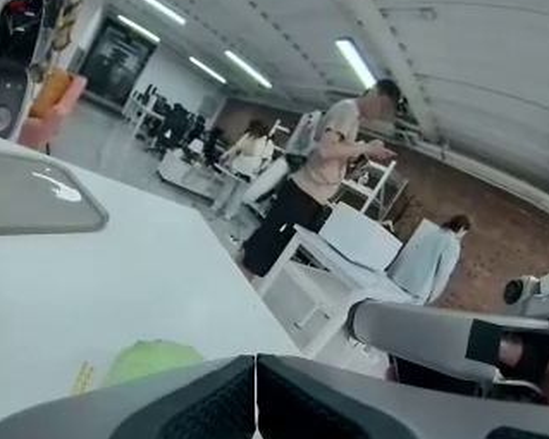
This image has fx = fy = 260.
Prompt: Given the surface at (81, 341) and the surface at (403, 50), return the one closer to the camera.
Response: surface at (81, 341)

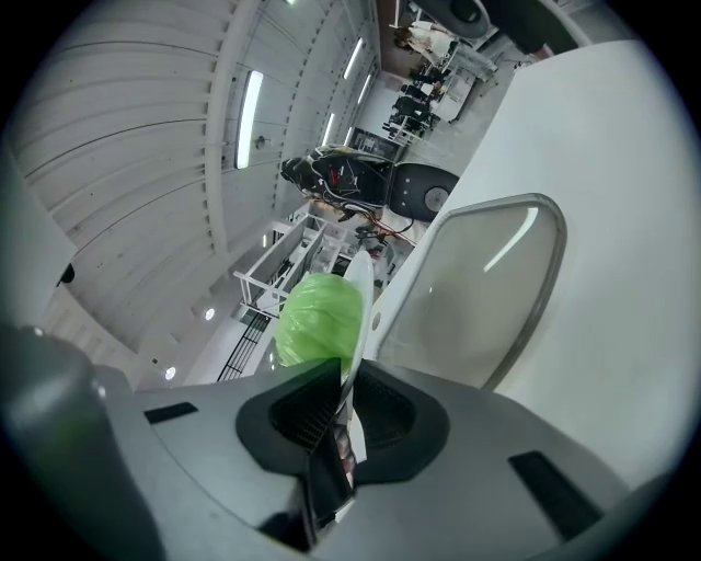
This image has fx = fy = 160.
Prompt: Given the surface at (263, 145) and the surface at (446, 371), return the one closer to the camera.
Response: surface at (446, 371)

